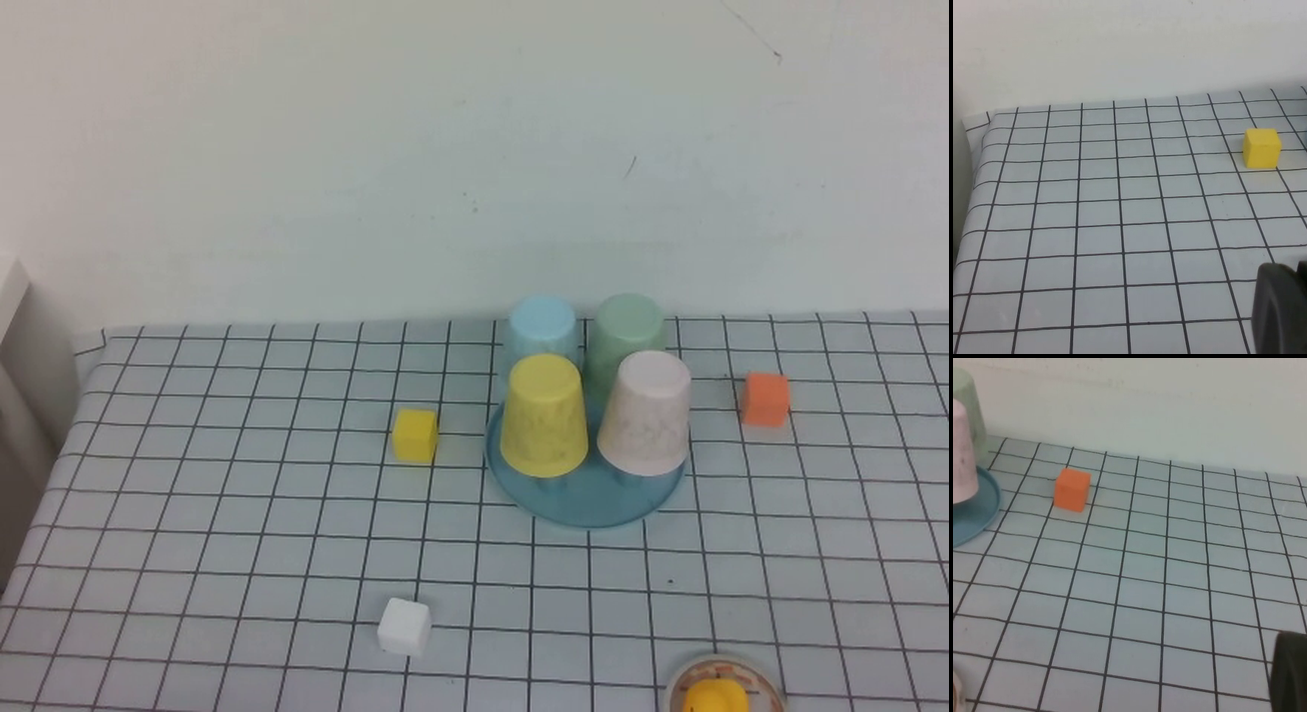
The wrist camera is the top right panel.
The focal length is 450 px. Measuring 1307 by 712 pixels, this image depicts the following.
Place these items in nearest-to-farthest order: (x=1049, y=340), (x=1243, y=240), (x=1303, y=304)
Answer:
(x=1303, y=304)
(x=1049, y=340)
(x=1243, y=240)

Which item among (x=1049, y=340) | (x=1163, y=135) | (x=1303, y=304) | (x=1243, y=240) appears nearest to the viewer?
(x=1303, y=304)

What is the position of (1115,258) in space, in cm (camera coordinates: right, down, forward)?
(-1.5, 8.6, 47.3)

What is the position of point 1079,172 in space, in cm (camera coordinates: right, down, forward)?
(-6.7, -0.6, 59.0)

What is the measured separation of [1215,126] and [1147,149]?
11.6 cm

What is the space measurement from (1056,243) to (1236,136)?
12.26 inches

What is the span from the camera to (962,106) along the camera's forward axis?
28.60 inches

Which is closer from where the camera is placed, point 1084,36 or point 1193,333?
point 1193,333

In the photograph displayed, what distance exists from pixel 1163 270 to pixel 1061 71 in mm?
382

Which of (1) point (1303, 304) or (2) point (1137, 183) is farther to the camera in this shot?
(2) point (1137, 183)

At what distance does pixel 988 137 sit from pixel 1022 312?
32.5 cm

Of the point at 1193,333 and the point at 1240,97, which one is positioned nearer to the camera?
the point at 1193,333

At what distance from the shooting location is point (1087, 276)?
1.492ft

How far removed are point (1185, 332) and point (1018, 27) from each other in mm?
483

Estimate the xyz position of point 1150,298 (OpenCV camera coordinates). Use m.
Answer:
(0.020, 0.117, 0.433)

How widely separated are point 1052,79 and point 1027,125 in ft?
0.28

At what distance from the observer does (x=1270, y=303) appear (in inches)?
3.97

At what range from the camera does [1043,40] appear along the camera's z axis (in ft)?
2.19

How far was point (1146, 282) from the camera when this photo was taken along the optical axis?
44.8 cm

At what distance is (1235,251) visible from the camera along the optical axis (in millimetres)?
479

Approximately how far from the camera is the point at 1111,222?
1.690 feet

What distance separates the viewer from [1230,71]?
0.73 metres

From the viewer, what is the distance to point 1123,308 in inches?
16.71
